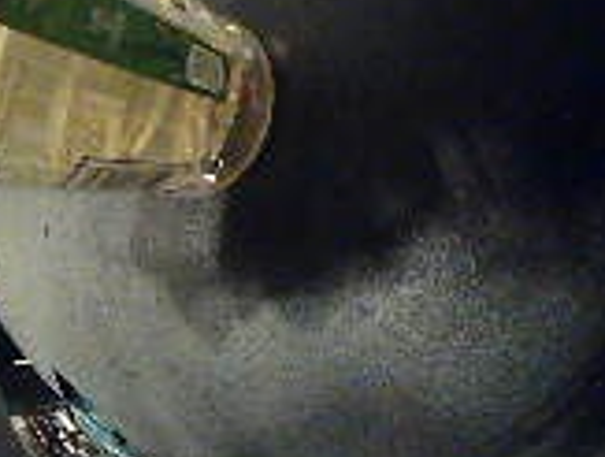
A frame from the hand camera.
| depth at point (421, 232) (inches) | 3.4 |
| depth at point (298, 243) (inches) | 3.9 |
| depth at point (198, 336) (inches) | 4.8 |
